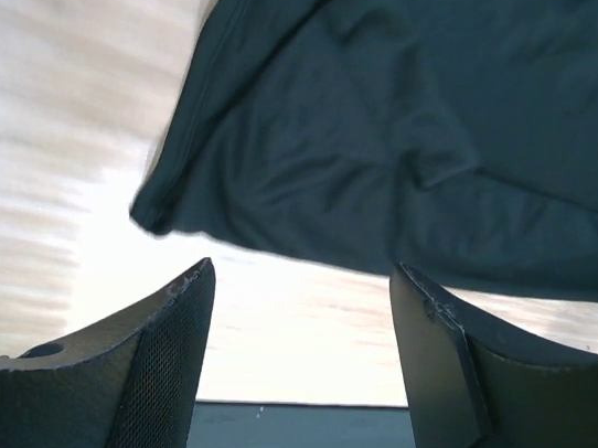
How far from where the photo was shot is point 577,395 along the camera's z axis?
4.8 cm

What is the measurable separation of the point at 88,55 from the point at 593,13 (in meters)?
0.35

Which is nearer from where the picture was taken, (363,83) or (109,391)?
(109,391)

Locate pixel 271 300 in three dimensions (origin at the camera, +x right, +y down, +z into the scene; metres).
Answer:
(-0.019, 0.054, 0.309)

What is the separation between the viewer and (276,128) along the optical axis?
0.26 metres

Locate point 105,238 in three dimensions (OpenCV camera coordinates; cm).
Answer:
(-11.1, 0.8, 25.1)

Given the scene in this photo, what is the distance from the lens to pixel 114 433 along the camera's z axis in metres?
0.07

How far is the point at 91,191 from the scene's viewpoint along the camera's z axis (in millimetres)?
239

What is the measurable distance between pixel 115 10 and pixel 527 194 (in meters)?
0.34

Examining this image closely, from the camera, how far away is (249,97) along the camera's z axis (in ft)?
0.82

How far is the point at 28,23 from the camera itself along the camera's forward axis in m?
0.20

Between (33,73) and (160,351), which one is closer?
(160,351)

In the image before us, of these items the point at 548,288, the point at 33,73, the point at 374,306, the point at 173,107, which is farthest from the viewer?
the point at 548,288

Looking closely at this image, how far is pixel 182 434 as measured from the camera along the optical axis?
113mm

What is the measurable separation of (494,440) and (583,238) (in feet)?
1.41

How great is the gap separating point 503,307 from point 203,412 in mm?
289

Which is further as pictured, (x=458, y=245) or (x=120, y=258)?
(x=458, y=245)

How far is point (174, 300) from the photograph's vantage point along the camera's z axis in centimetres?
10.7

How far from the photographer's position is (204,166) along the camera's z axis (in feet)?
0.83

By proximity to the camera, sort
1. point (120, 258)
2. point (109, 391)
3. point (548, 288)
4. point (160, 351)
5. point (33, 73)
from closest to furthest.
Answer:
point (109, 391) < point (160, 351) < point (33, 73) < point (120, 258) < point (548, 288)

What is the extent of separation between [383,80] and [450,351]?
223mm

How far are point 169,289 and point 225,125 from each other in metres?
0.15

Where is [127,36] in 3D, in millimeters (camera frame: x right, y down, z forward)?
(-86, -94, 218)
